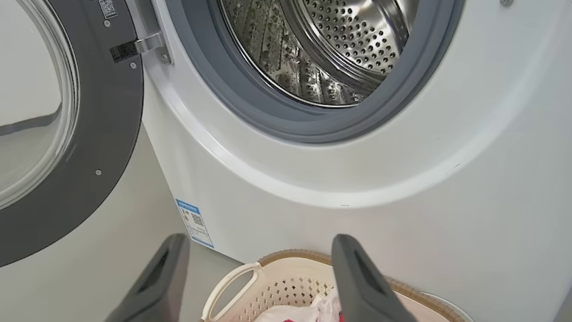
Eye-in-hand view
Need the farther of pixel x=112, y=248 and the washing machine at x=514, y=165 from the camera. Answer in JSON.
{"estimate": "pixel x=112, y=248"}
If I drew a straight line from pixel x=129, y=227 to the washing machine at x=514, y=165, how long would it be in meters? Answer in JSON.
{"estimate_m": 0.774}
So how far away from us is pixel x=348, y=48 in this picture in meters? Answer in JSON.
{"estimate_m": 0.649}
